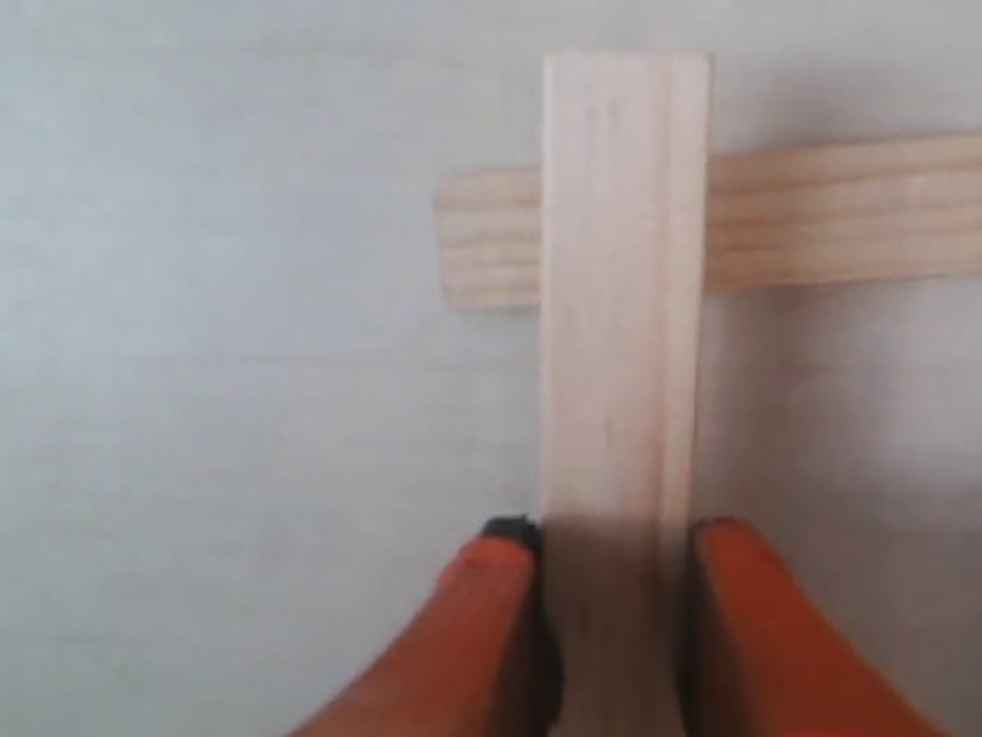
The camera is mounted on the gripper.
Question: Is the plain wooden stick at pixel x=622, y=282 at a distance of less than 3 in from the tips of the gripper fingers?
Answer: yes

